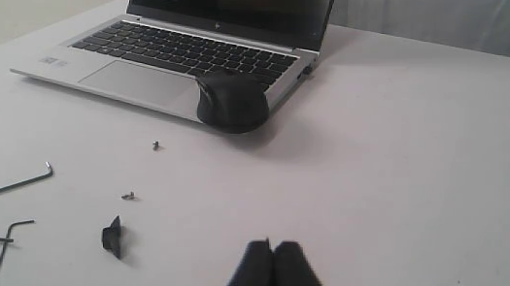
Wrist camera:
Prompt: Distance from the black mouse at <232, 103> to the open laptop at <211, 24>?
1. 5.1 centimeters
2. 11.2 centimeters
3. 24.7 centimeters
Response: 3. 24.7 centimeters

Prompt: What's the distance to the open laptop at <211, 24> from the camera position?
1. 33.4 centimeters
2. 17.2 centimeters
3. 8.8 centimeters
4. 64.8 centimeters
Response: 4. 64.8 centimeters

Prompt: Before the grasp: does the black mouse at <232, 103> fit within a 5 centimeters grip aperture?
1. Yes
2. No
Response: 2. No

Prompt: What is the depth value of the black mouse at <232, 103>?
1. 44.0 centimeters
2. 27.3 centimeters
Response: 1. 44.0 centimeters

